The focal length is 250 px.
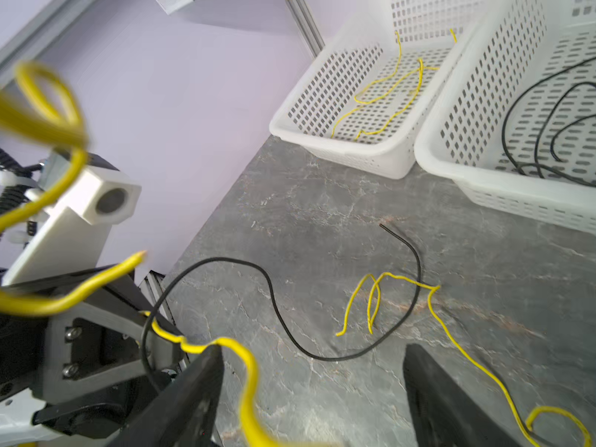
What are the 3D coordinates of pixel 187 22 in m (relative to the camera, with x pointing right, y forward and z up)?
(-0.231, 0.529, 0.395)

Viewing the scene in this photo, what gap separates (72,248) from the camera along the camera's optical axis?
0.609 feet

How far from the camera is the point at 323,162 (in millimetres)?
476

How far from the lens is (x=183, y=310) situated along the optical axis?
509 millimetres

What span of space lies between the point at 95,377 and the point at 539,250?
1.204ft

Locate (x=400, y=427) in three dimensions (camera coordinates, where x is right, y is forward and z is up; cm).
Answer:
(9.6, 23.2, -17.7)

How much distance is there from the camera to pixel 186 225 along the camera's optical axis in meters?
0.664

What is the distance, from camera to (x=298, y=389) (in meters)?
0.305

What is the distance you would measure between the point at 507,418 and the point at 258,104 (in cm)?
70.7

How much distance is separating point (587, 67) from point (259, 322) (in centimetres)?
51.7

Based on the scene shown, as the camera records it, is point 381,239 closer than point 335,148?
No

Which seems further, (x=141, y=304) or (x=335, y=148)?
(x=335, y=148)

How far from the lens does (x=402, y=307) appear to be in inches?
10.92

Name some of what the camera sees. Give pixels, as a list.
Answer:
- yellow cable [252, 375]

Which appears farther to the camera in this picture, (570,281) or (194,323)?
(194,323)

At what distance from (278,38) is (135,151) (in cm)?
43.9

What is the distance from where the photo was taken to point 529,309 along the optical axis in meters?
0.214

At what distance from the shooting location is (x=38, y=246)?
16.7cm
